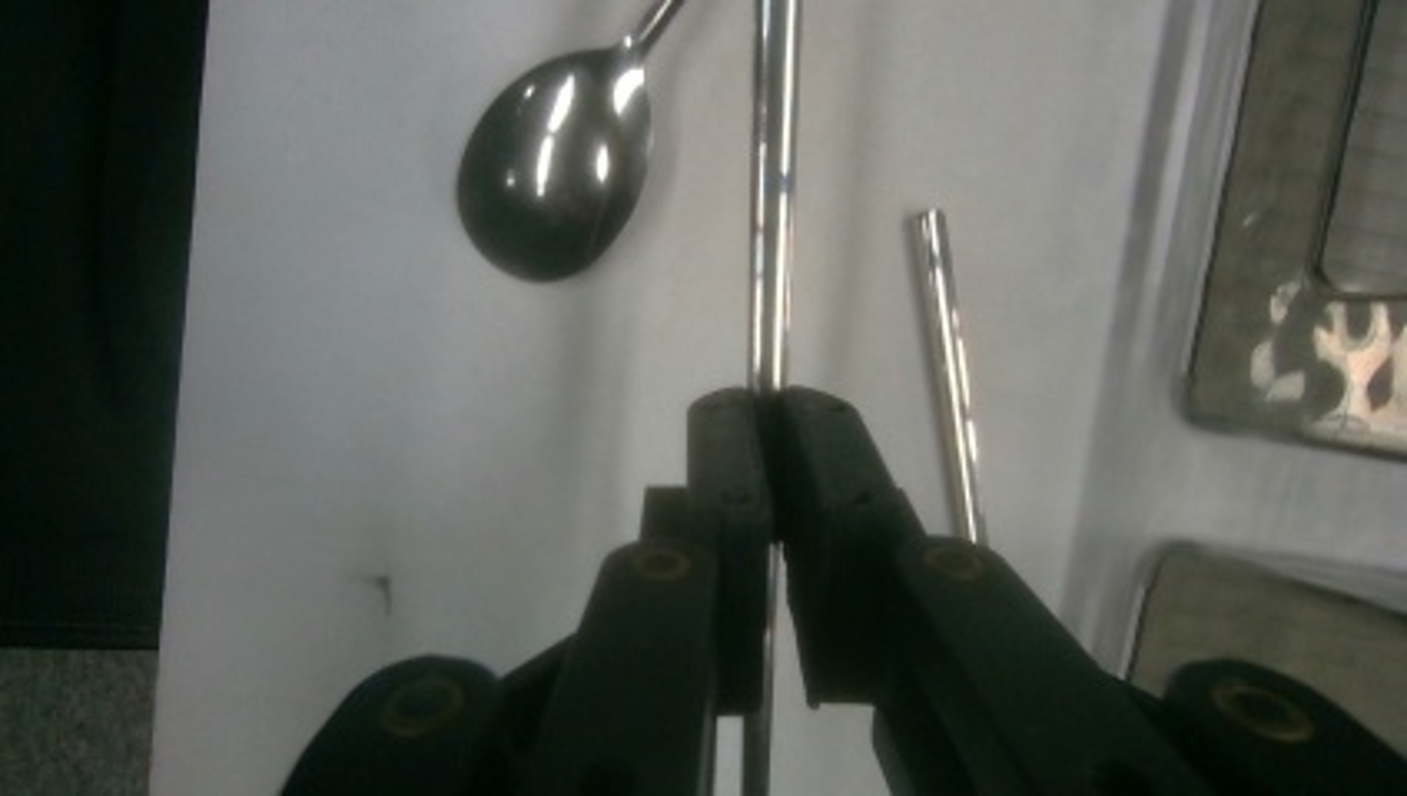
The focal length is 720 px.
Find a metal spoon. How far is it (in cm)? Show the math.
Position in the image: (555, 164)
Endpoints: (485, 115), (647, 149)
Apparent size = √((647 - 485)² + (149 - 115)²) = 166 px
True size ≈ 3.4 cm
Distance = focal length × true size / apparent size = 720 × 3.4 / 166 = 14.7 cm
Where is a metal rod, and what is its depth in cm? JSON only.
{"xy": [930, 227], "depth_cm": 17.8}
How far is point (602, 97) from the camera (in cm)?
15.0
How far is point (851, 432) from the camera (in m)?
0.088
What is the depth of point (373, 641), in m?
0.167
